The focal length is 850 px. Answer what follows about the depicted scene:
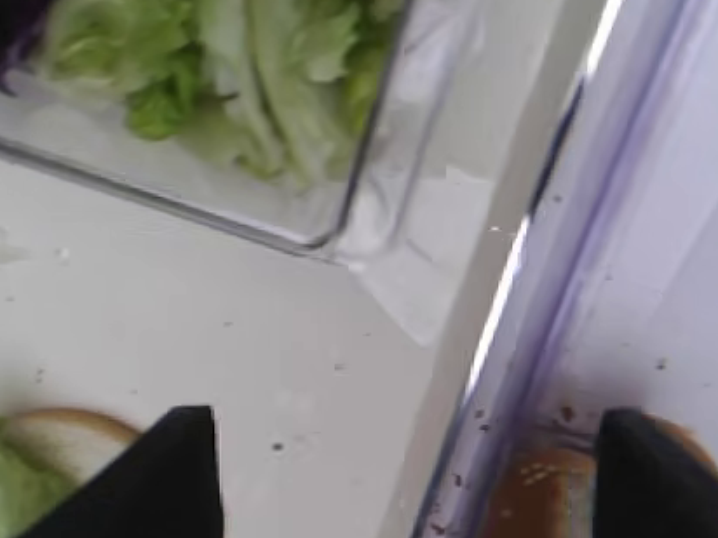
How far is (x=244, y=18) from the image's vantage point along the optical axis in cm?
19.9

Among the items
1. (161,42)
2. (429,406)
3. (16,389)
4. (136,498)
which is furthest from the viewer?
(16,389)

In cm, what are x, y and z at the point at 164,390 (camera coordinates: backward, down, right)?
(-27.1, 3.8, -6.0)

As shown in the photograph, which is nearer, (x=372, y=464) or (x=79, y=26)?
(x=79, y=26)

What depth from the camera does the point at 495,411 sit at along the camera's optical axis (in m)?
0.252

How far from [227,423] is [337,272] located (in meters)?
0.063

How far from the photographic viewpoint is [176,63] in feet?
0.679

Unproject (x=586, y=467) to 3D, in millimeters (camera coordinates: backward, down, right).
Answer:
(-204, 48, 55)

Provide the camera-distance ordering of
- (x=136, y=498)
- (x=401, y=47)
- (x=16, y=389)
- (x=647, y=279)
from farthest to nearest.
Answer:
1. (x=16, y=389)
2. (x=647, y=279)
3. (x=401, y=47)
4. (x=136, y=498)

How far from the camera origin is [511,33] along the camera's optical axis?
0.707 feet

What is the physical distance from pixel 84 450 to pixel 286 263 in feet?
0.287

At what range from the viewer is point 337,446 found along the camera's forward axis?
0.872 feet

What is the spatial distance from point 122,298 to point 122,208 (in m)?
0.029

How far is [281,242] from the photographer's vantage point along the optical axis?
197mm

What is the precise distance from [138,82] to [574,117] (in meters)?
0.111

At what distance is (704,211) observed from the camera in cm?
22.1

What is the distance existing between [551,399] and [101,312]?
0.453 ft

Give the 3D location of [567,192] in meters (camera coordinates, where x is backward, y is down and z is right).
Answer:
(-0.227, -0.021, 0.056)

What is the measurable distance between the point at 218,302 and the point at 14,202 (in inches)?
2.64

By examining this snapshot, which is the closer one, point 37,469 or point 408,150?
point 408,150

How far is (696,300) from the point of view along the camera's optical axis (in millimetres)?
229

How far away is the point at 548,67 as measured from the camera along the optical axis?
21.7 cm
